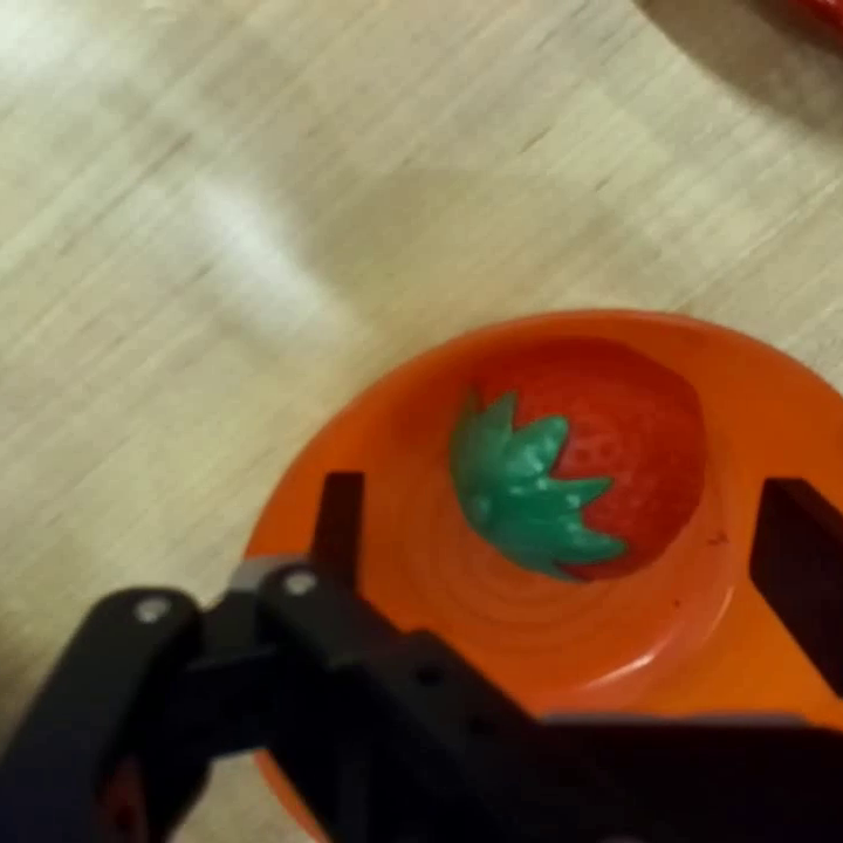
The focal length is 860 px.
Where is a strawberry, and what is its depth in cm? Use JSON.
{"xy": [577, 443], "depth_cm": 15.6}
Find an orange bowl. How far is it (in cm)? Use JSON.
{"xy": [660, 642], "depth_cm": 19.4}
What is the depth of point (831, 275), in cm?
17.6
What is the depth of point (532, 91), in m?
0.163
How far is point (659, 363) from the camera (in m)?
0.163
